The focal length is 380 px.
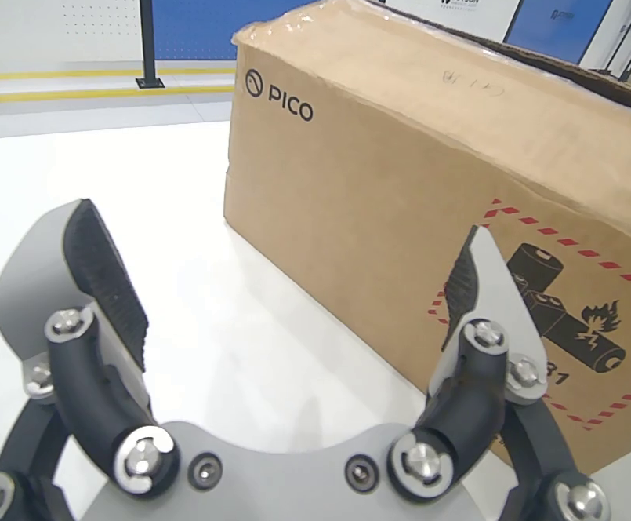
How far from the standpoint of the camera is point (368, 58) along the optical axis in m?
0.217

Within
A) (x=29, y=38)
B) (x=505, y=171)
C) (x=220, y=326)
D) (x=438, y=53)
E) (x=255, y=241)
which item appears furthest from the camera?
(x=29, y=38)

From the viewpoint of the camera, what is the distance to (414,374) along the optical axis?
26.7cm

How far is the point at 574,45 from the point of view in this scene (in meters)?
3.473

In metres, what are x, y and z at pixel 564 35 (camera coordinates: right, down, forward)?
(2.319, -2.062, 3.311)

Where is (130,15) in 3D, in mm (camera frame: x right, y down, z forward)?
(-928, -1228, 1644)

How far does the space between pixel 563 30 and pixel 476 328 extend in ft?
14.458

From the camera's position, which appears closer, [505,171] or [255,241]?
[505,171]

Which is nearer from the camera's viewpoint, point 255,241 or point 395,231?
point 395,231

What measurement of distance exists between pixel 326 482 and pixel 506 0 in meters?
3.641

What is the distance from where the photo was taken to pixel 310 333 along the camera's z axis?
0.921ft

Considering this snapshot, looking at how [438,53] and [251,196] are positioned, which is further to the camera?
[251,196]

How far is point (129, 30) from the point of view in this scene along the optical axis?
1.687 meters

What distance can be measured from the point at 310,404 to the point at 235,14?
226.5 centimetres

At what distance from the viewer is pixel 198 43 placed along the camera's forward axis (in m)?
1.930

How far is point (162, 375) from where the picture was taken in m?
0.235

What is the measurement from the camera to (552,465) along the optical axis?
7.5 centimetres

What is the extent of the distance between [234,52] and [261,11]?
27.6 centimetres

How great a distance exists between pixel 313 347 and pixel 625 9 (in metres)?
5.202

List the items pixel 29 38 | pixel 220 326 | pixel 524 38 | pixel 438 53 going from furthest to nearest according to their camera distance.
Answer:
1. pixel 524 38
2. pixel 29 38
3. pixel 220 326
4. pixel 438 53

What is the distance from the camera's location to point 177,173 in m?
0.384

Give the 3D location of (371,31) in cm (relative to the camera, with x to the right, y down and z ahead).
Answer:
(3.8, -15.3, 23.6)

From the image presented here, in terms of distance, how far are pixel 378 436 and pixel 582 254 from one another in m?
0.155
